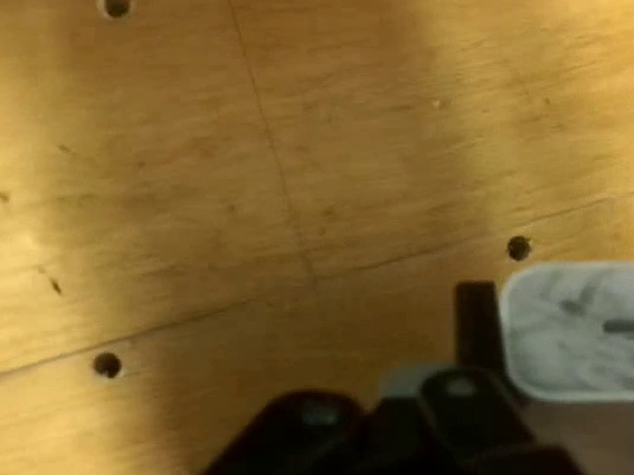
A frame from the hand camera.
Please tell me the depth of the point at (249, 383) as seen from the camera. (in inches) Roughly 12.8 inches from the viewpoint.
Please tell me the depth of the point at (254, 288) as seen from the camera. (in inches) Roughly 13.0 inches from the viewpoint.
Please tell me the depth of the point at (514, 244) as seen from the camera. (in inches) Roughly 12.9 inches from the viewpoint.
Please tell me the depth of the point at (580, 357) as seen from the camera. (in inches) Roughly 5.6 inches from the viewpoint.
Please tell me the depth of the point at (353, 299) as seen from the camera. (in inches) Roughly 12.9 inches from the viewpoint.
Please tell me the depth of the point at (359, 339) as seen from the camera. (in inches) Roughly 12.8 inches from the viewpoint.
